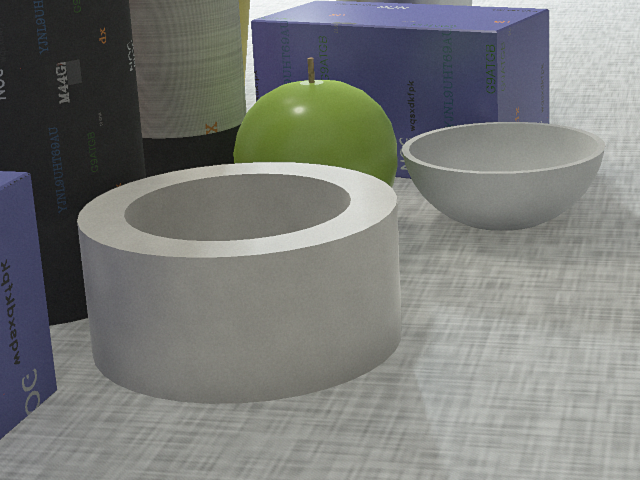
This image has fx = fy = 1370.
Input: Is distance camera to the point at (25,41) smaller than 800mm? Write 1 for yes and 0 for no.
Output: 1
Input: Compute the depth of the bowl at (504,190) in camera coordinates. I need it in mm. Just the number.
Output: 542
Input: Quick one: depth of the point at (54,293), in mm? Just the number.
Output: 490
Input: If I'm looking through this camera, how far away is the point at (432,121), in mm? Just the number.
Output: 635
Input: Determine whether the point at (368,86) or the point at (492,187) is closer to the camera.
Output: point at (492,187)
Input: Give me the range from the camera to the point at (157,208). I need it in mm. Just the number.
Output: 484
Input: Give me the direct distance from the point at (492,187) to the bowl at (504,190). I need it in mm. Just the number.
Output: 5
